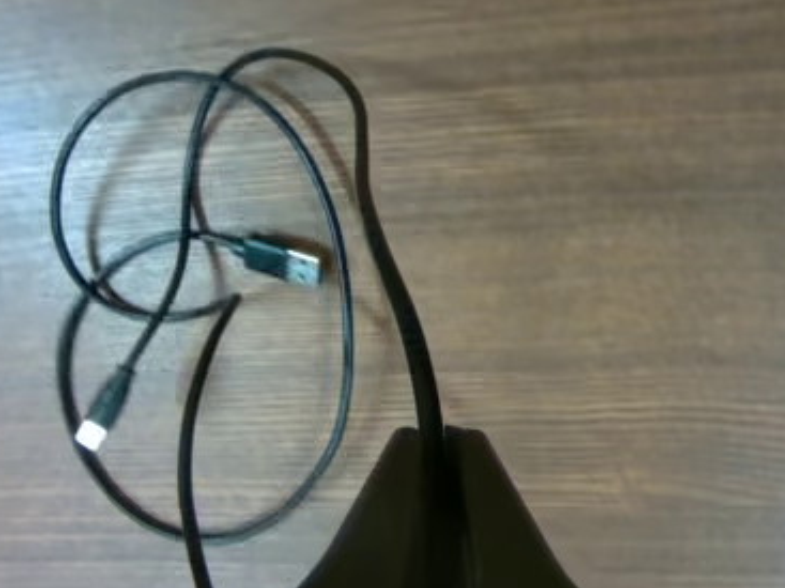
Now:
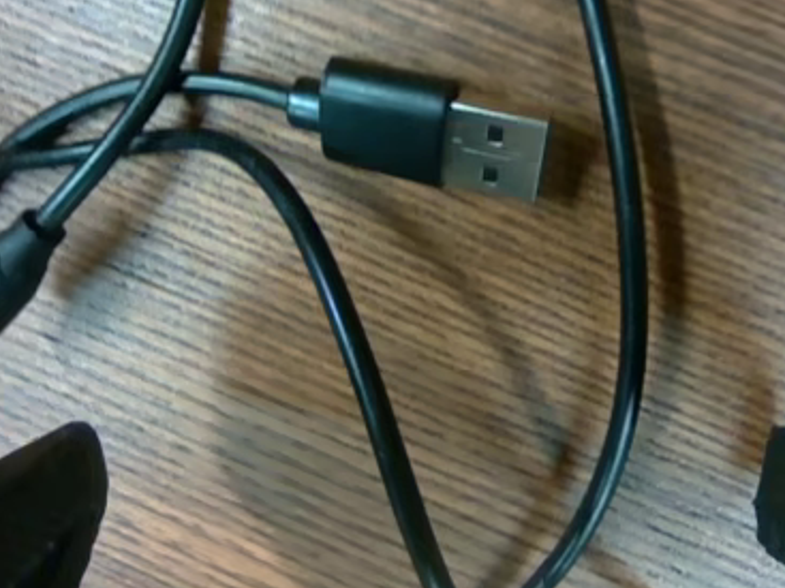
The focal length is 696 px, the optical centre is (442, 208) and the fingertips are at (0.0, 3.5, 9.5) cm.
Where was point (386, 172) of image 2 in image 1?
[266, 272]
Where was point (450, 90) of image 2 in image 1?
[286, 247]
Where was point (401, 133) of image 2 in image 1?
[271, 260]
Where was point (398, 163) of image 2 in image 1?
[270, 269]
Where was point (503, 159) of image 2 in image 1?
[305, 271]
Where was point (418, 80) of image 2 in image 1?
[272, 239]
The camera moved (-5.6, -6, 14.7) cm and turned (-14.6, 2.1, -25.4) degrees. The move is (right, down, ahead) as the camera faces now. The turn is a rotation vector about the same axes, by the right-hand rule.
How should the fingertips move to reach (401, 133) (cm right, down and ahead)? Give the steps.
Same point in image 1: (271, 260)
Lens distortion: small
Corrected for the turn = (271, 260) rotated by (14.6, -2.1, 25.4) degrees = (273, -1)
Shift in y = -1 - 133 = -134 px
Pixels from centre = -1 - 208 = -209 px
Depth = (focal length * move down - pixels from centre * move ahead) / shift = (696 * (-6) - (-209) * 14.7) / (-134) = (-4176 - (-3072.3)) / (-134) = -1103.7 / (-134) = 8.2 cm
Right of the camera = (x - centre x) * depth / focal length = (401 - 442) * 8.2 / 696 = -0.5 cm
Down from the camera = (y - centre y) * depth / focal length = (133 - 208) * 8.2 / 696 = -0.9 cm
From the fingertips = (right, down, depth) - fingertips = (-0.5, -0.9, 8.2) - (0.0, 3.5, 9.5) = (-0.5, -4.4, -1.3) cm
Is that point where the fingertips would close? no
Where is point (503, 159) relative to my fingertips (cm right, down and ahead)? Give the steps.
Same point in image 1: (305, 271)
Lens distortion: small
Corrected for the turn = (305, 271) rotated by (14.6, -2.1, 25.4) degrees = (301, 25)
Shift in x = 301 - 503 = -202 px
Pixels from centre = 301 - 442 = -141 px
Depth = (focal length * move right - pixels from centre * move ahead) / shift = (696 * (-5.6) - (-141) * 14.7) / (-202) = (-3897.6 - (-2072.7)) / (-202) = -1824.9 / (-202) = 9.0 cm
Right of the camera = (x - centre x) * depth / focal length = (503 - 442) * 9.0 / 696 = 0.8 cm
Down from the camera = (y - centre y) * depth / focal length = (159 - 208) * 9.0 / 696 = -0.6 cm
From the fingertips = (right, down, depth) - fingertips = (0.8, -0.6, 9.0) - (0.0, 3.5, 9.5) = (0.8, -4.1, -0.5) cm
Is that point where the fingertips would close? no
